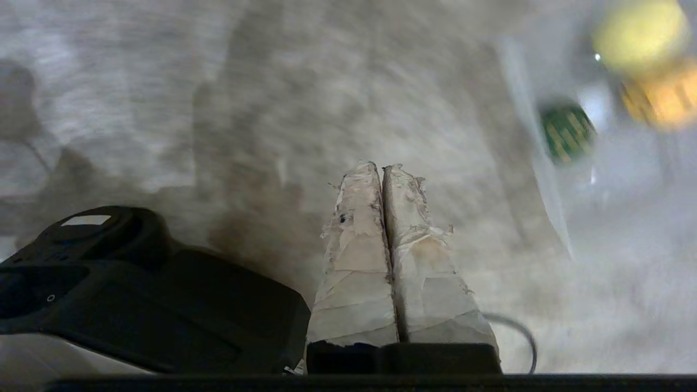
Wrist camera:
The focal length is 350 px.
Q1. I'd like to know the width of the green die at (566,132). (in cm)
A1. I'd put it at 5.5 cm.

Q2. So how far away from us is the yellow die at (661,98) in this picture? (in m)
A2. Its depth is about 0.386 m.

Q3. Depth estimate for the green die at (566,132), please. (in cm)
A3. Roughly 40.9 cm.

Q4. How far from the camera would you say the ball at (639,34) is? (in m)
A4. That's 0.359 m.

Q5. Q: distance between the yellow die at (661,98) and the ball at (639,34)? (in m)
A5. Looks like 0.080 m.

